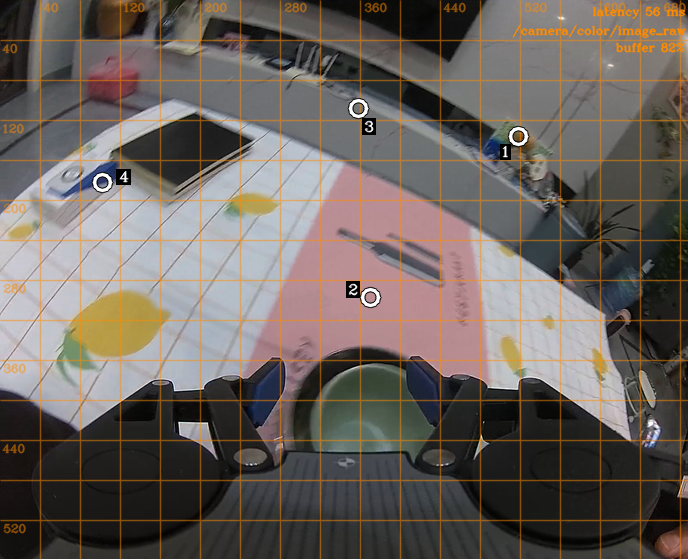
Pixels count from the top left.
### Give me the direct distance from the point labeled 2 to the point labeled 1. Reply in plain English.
Looks like 1.617m.

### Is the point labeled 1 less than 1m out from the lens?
no

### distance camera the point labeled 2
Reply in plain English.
I'd estimate 0.389m.

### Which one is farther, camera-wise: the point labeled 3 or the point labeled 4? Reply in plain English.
The point labeled 3 sits farther back.

